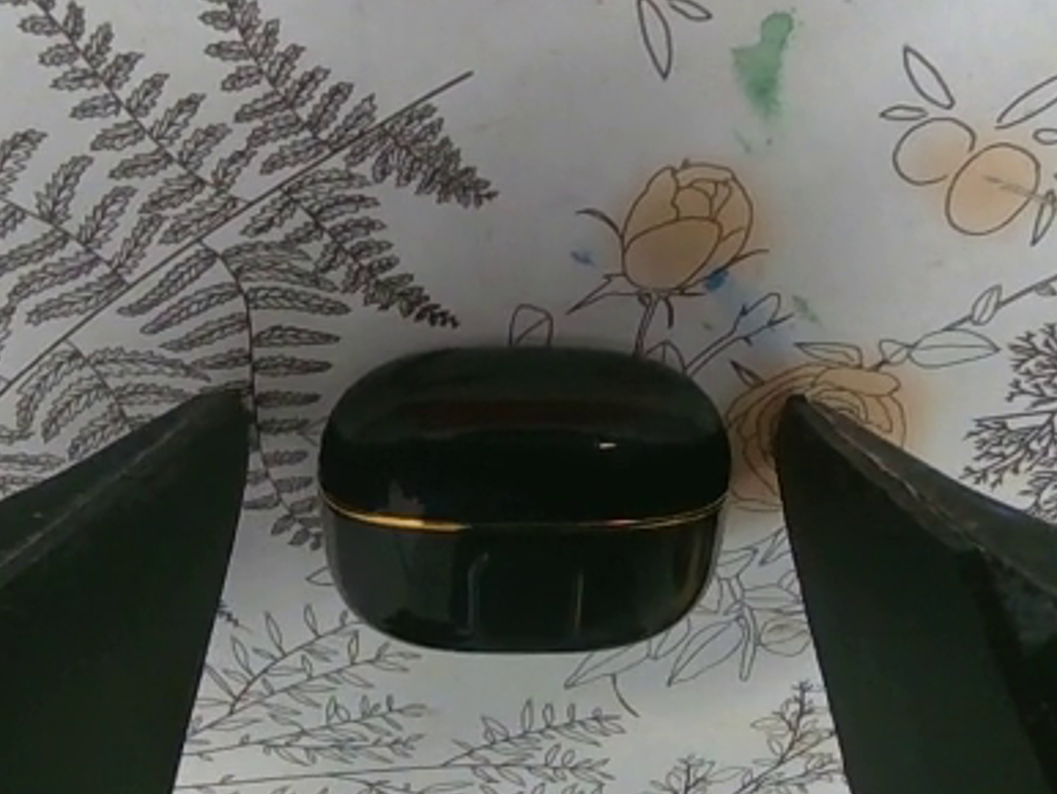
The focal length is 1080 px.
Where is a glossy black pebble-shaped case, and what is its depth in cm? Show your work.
Location: (521, 494)
Opposite edges: (324, 499), (724, 499)
Span in the image = 724 - 324 = 400 px
Actual span ~ 5.3 cm
Distance from the camera = focal length * actual span / span in the image = 1080 * 5.3 / 400 = 14.3 cm
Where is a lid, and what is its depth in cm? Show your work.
Location: (502, 433)
Opposite edges: (324, 436), (724, 436)
Span in the image = 724 - 324 = 400 px
Actual span ~ 5.1 cm
Distance from the camera = focal length * actual span / span in the image = 1080 * 5.1 / 400 = 13.8 cm
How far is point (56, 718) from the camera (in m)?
0.091
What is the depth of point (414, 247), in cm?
13.7
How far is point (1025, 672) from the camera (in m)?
0.078
